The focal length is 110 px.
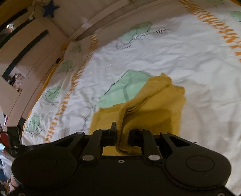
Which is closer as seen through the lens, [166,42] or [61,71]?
[166,42]

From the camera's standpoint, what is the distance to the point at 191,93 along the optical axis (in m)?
0.218

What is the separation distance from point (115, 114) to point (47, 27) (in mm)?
1331

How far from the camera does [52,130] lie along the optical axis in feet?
1.605

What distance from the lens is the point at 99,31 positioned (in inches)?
36.20

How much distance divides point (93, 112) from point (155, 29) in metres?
0.500

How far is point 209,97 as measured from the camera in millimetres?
186

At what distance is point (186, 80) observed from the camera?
24.0 centimetres

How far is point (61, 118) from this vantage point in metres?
0.508

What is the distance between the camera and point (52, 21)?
36.11 inches

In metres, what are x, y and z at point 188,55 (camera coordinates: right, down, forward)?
(0.201, -0.132, 0.278)

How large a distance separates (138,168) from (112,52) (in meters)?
0.648

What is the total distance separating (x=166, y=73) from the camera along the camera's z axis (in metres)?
0.292

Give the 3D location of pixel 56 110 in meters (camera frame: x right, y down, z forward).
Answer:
(-0.409, 0.071, 0.618)

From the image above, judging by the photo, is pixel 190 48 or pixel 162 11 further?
pixel 162 11

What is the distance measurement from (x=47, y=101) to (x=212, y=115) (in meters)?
0.861

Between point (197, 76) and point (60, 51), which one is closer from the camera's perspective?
point (197, 76)
